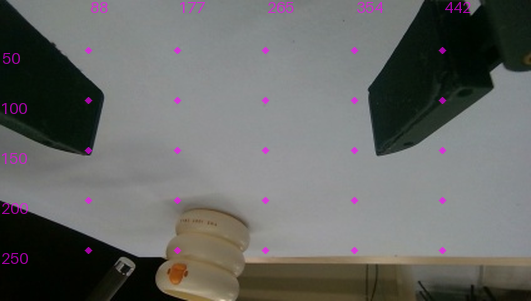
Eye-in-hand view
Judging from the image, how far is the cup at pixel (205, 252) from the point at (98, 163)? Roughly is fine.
about 16 centimeters
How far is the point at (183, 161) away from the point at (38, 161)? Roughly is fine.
about 21 centimeters
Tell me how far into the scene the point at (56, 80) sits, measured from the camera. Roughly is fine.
about 8 centimeters
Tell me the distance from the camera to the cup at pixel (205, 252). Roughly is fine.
about 32 centimeters
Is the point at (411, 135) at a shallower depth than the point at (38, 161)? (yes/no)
yes
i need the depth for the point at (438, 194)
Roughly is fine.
about 24 centimeters
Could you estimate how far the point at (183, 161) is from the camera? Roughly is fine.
about 27 centimeters
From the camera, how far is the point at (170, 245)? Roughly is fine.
about 34 centimeters
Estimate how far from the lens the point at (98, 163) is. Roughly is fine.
about 31 centimeters
